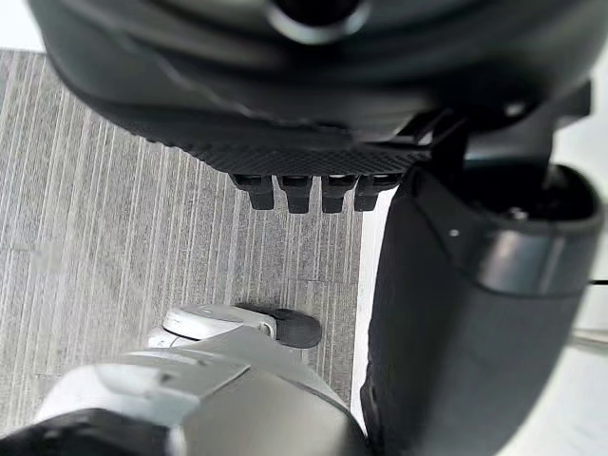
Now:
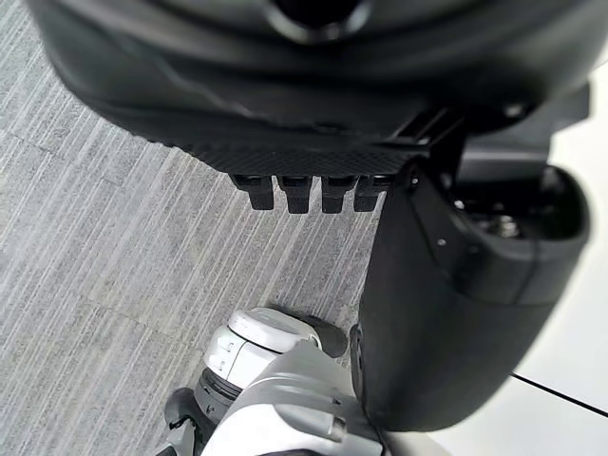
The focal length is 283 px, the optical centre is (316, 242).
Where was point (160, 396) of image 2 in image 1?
hidden
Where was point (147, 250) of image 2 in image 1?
[88, 304]
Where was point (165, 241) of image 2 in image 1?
[103, 289]
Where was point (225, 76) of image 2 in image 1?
on the gripper
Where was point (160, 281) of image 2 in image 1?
[113, 330]
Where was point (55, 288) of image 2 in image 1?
[11, 377]
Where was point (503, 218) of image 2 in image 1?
on the gripper
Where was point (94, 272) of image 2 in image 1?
[42, 346]
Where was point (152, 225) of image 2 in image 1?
[82, 278]
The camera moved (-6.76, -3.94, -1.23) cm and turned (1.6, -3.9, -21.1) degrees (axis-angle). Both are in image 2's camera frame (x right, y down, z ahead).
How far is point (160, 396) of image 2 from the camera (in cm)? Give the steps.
Match in image 1: hidden, so can't triangulate
Estimated depth ≈ 57.5 cm
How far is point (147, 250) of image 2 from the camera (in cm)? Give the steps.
Match in image 1: (88, 304)
Lens distortion: small
Corrected for the turn = (88, 304) rotated by (-1.6, 3.9, 21.1) degrees = (109, 230)
Disparity in x = 109 - 147 = -38 px
Pixels from centre = 109 - 316 = -207 px
Depth = (focal length × move right - pixels from centre × move ahead) / disparity = (283 × (-6.76) - (-207) × (-1.23)) / (-38) = (-1913.08 - 254.61) / (-38) = -2167.69 / (-38) = 57.0 cm
